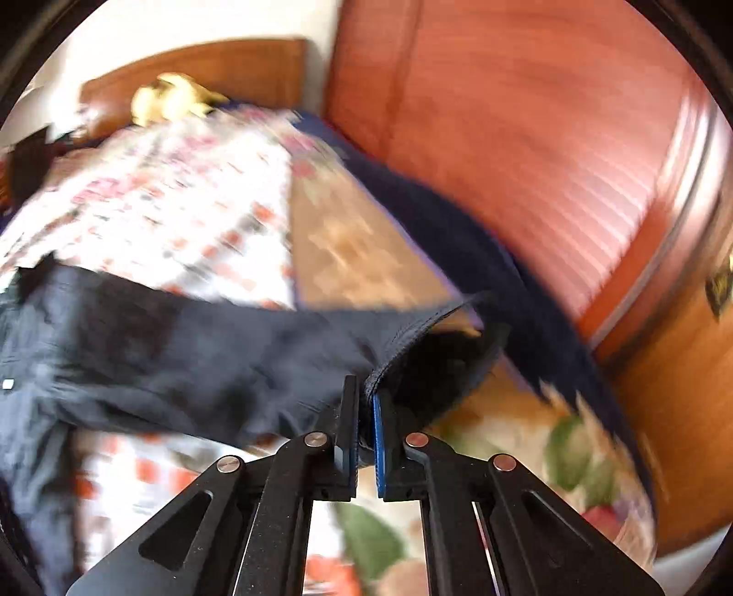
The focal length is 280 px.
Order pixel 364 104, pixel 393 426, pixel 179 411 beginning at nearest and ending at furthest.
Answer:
pixel 393 426, pixel 179 411, pixel 364 104

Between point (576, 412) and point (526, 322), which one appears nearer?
point (576, 412)

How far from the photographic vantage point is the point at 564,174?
255mm

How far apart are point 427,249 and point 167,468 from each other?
32.1 centimetres

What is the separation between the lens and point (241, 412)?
17.3 cm

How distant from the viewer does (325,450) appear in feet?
0.244

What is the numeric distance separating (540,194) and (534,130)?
9.2 cm

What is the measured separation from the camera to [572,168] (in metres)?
0.241

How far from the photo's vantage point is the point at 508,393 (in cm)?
19.9

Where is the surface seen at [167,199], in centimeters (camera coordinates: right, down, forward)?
(-36.6, -21.3, 40.3)

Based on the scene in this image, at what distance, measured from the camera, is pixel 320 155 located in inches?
19.02

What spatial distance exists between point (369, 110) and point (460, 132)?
1.352 ft

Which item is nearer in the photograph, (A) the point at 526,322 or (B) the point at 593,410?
(B) the point at 593,410

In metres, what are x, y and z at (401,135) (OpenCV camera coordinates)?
(0.083, -0.409, 0.559)

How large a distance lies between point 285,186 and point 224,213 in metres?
0.098

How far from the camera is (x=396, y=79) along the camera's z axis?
1.676ft

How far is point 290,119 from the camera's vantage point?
0.891 m
